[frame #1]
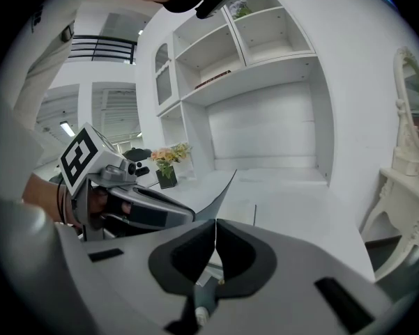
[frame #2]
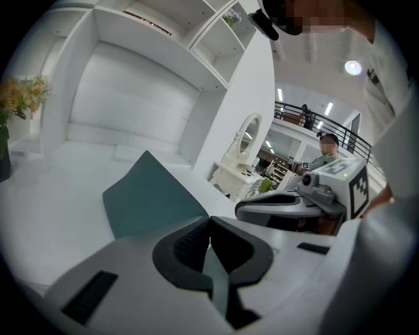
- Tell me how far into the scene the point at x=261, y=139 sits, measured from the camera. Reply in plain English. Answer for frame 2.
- From where the picture was taken, the point at x=261, y=139 is about 186.7 cm away.
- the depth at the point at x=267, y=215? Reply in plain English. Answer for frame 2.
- The point at x=267, y=215 lies at roughly 9.4 cm from the camera.
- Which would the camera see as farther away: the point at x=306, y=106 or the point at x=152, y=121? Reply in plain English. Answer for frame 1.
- As for the point at x=306, y=106 and the point at x=152, y=121, the farther away is the point at x=152, y=121.
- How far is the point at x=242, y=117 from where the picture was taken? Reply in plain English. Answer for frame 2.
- From the lens, the point at x=242, y=117 is about 108.7 cm away.
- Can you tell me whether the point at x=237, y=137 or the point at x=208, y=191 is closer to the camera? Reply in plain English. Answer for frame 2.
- Of the two, the point at x=237, y=137 and the point at x=208, y=191, the one nearest the camera is the point at x=208, y=191.
